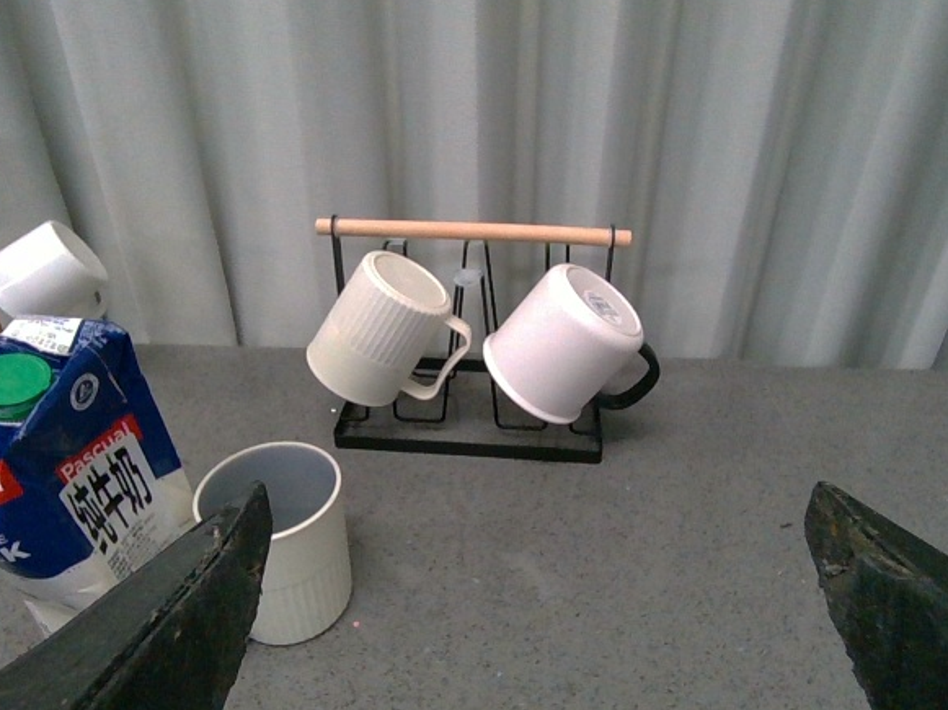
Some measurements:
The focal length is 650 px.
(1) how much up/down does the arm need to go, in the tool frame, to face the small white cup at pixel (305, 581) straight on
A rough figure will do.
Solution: down by 228 millimeters
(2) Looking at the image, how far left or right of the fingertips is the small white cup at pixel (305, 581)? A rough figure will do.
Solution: left by 103 millimeters
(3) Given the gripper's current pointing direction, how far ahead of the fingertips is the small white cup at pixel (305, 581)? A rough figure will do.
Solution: 178 millimeters
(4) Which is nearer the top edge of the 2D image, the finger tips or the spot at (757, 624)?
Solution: the finger tips
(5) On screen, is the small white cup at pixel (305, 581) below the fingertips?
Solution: yes
